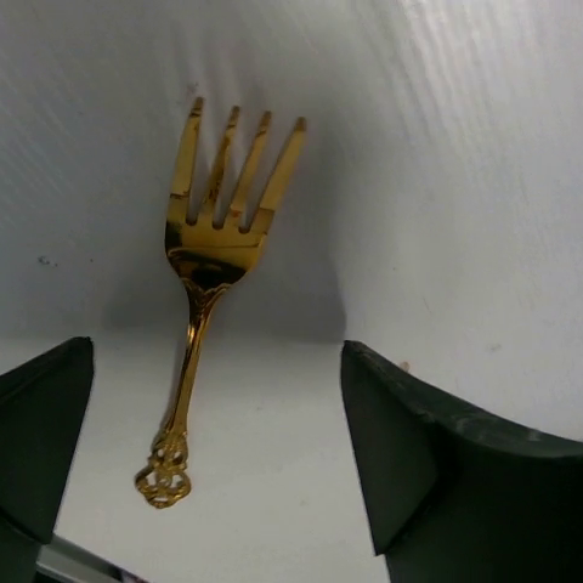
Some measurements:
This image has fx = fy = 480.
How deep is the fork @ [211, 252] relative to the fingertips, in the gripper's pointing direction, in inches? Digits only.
0.4
